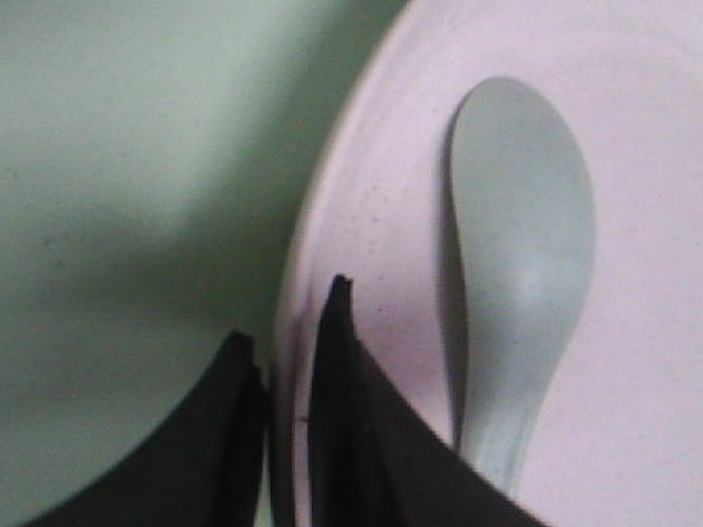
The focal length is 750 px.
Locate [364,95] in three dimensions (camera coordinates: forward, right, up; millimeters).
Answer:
(123, 2, 28)

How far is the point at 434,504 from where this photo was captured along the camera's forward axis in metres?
0.078

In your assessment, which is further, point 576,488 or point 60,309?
point 576,488

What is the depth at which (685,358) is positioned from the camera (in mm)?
202

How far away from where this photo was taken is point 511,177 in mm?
154

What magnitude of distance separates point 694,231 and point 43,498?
0.545ft

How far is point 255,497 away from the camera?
110 mm

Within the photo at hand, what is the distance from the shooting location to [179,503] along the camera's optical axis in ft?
0.243

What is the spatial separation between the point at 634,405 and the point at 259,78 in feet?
0.405

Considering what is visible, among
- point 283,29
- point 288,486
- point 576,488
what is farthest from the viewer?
point 576,488

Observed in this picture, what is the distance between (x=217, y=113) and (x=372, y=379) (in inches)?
2.38

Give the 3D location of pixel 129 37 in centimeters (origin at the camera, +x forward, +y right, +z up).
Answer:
(12.7, -3.9, 3.9)

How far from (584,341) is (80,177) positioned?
0.120 m

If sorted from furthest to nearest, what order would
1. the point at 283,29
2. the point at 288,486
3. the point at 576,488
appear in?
the point at 576,488 → the point at 283,29 → the point at 288,486

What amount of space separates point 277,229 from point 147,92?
3.5 centimetres

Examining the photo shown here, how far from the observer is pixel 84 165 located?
12.4 centimetres

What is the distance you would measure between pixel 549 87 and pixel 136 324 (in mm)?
107

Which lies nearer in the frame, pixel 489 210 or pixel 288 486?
pixel 288 486

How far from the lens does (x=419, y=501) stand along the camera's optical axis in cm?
7.8

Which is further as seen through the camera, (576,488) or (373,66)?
(576,488)

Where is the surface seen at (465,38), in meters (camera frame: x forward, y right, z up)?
(0.156, 0.024, 0.047)

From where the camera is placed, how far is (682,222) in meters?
0.199

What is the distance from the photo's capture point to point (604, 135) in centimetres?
18.4
